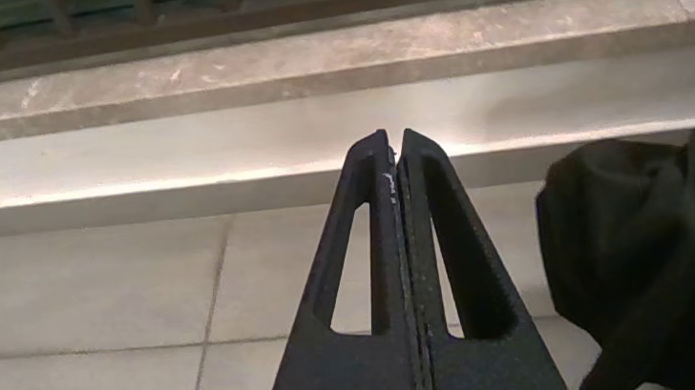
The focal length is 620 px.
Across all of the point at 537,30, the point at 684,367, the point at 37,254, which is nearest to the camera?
the point at 684,367

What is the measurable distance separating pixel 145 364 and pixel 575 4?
765 mm

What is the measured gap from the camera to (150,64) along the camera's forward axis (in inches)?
35.11

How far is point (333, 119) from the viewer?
91.0 cm

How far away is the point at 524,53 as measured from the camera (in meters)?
0.793

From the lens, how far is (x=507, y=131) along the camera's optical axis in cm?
92.6

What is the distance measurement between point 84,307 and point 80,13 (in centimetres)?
45.0

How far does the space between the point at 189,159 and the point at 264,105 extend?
0.170 metres

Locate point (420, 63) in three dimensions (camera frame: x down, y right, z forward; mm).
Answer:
(-172, 96, 808)

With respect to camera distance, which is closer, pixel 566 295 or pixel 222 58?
pixel 566 295

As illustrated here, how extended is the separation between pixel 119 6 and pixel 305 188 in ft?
1.265

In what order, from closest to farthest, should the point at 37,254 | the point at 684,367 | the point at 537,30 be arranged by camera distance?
the point at 684,367 < the point at 537,30 < the point at 37,254

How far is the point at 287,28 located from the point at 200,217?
1.218 feet

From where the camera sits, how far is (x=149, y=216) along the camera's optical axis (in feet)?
3.490

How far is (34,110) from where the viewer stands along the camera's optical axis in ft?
2.889

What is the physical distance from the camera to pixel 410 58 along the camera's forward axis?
805mm

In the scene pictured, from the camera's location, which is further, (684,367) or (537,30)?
(537,30)

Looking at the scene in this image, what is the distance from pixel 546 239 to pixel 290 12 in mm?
460

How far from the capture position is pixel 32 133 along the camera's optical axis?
0.904 metres

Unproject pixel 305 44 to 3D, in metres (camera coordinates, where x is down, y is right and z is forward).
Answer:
(-0.209, -0.055, 0.858)

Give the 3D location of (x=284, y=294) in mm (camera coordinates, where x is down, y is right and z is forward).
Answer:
(145, -90, 931)

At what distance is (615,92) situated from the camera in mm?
867

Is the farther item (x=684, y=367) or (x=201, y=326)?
(x=201, y=326)
